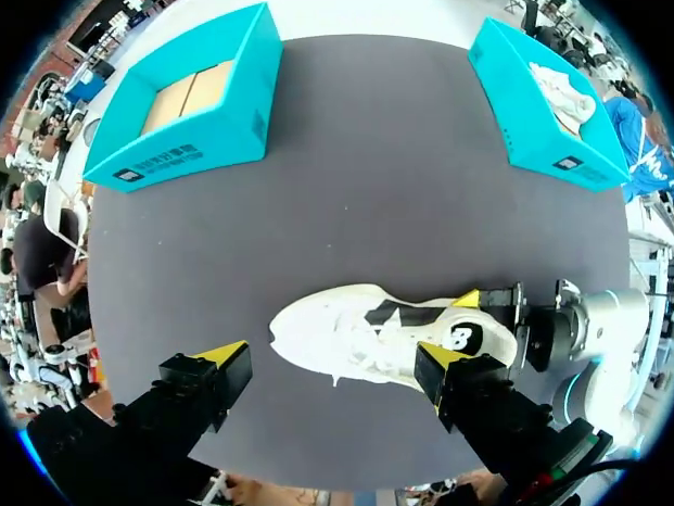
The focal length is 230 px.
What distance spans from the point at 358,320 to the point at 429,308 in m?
0.082

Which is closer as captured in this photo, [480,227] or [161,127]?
[161,127]

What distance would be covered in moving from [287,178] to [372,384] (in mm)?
323

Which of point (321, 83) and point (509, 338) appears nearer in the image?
point (509, 338)

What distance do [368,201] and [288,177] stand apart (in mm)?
119

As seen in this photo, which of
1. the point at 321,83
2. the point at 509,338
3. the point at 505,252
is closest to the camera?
the point at 509,338

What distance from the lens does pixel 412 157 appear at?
0.303 m

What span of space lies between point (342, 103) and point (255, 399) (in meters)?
0.497

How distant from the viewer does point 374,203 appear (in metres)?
0.304

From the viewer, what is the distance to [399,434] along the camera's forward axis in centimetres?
28.2

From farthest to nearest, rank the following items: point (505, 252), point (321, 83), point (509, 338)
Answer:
point (321, 83), point (505, 252), point (509, 338)

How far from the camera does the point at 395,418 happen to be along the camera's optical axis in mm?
284

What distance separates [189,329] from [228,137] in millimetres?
306

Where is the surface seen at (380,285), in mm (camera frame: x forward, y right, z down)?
(298, 57, 42)

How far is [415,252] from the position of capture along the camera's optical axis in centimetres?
29.7

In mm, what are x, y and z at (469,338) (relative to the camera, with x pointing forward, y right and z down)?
(251, 175, 111)

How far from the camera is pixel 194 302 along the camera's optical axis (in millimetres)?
315

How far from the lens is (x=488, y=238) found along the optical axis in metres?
0.290

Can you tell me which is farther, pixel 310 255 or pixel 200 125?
pixel 310 255

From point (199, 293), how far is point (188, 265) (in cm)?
5.0

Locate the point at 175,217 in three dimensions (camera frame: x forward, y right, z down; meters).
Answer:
(0.325, -0.281, -0.063)

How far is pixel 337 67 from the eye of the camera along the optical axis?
1.048ft

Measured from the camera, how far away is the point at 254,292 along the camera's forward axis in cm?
30.8
